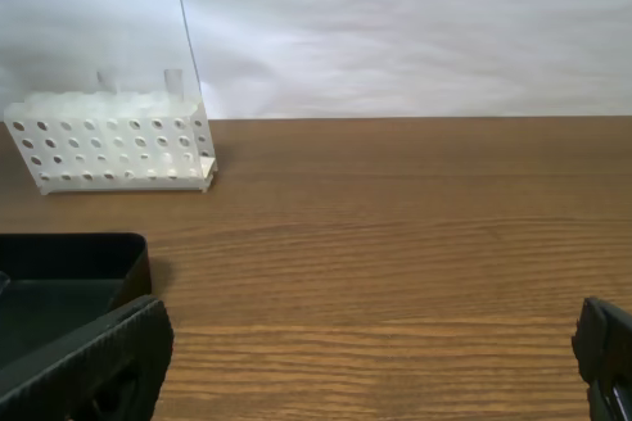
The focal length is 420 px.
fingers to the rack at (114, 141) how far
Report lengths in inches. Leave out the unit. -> 16.8
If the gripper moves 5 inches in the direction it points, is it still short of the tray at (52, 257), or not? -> yes
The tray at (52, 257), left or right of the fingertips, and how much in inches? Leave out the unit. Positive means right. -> -10.3
